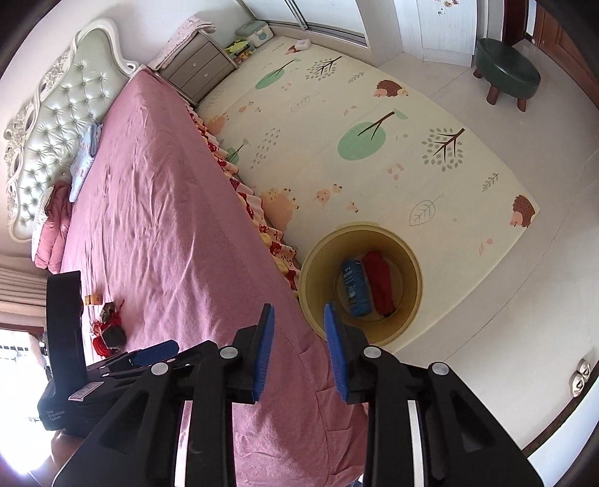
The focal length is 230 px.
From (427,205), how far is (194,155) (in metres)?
0.77

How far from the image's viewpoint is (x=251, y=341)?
9.0cm

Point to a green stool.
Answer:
[507, 67]

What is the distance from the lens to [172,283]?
370 millimetres

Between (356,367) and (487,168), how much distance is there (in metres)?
0.92

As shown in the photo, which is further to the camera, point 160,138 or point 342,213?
point 342,213

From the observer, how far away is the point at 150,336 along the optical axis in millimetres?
372

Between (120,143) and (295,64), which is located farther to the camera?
(295,64)

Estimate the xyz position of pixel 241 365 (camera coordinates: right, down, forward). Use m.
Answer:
(-0.021, 0.042, 0.076)

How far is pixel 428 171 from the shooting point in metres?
0.69

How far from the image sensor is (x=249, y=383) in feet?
0.22

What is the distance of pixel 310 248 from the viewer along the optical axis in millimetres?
828

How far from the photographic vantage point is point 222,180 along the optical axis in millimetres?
635

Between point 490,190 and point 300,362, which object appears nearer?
point 300,362

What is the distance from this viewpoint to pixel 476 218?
0.60 meters

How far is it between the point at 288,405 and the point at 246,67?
71.06 inches

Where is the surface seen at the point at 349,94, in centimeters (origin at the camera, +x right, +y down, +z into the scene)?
(23.7, -72.3, 85.6)

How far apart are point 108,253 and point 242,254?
469 millimetres
